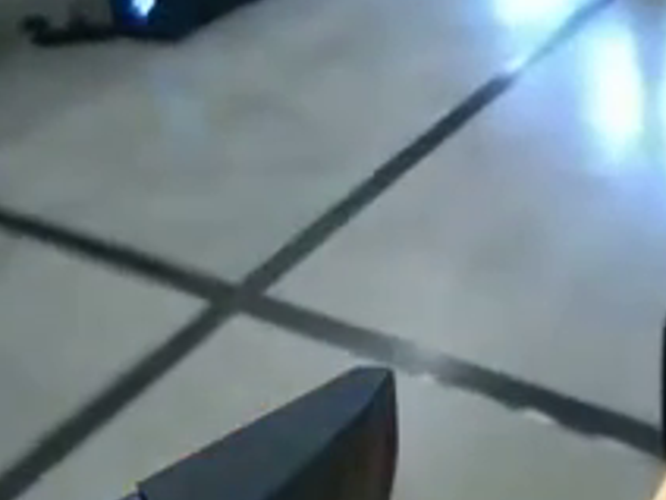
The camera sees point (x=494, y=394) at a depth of 5.8 ft.
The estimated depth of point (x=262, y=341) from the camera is 6.5 ft.
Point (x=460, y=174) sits 7.7 ft from the camera.
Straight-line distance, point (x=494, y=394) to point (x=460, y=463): 0.5 ft.
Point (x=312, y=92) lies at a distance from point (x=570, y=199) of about 2.8 ft.
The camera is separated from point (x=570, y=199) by 7.2 ft.
